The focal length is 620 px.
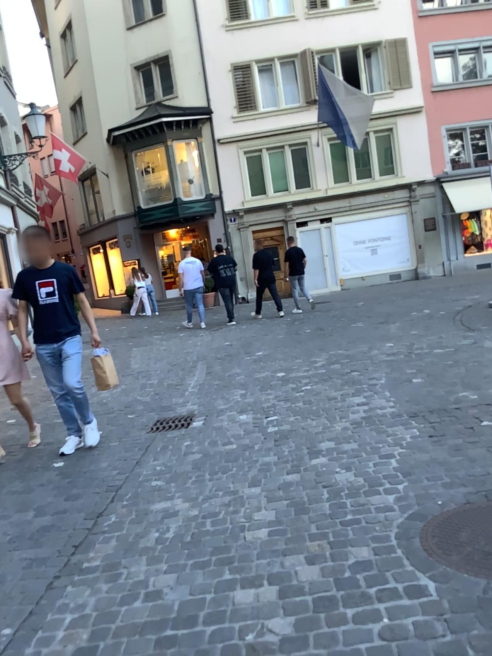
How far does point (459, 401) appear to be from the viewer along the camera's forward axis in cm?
445

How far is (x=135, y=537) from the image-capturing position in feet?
10.1

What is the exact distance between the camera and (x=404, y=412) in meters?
4.39

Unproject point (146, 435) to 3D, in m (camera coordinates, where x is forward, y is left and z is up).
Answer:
(4.99, 0.80, -0.87)

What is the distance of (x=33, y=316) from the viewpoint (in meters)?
4.66

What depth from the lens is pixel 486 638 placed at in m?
1.89

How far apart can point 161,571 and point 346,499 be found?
3.21 ft

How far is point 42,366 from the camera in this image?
4797 millimetres

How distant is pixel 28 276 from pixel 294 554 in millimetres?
3073

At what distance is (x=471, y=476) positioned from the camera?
124 inches

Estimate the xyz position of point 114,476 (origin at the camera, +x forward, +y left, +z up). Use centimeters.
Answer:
(407, 86, -98)

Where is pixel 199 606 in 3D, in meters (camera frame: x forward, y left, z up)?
(2.34, 0.18, -1.05)

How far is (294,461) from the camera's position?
380 centimetres

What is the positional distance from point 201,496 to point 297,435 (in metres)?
1.06

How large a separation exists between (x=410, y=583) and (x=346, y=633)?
0.35 meters

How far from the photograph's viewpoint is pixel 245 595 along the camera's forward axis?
7.77ft

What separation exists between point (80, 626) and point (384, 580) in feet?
3.80
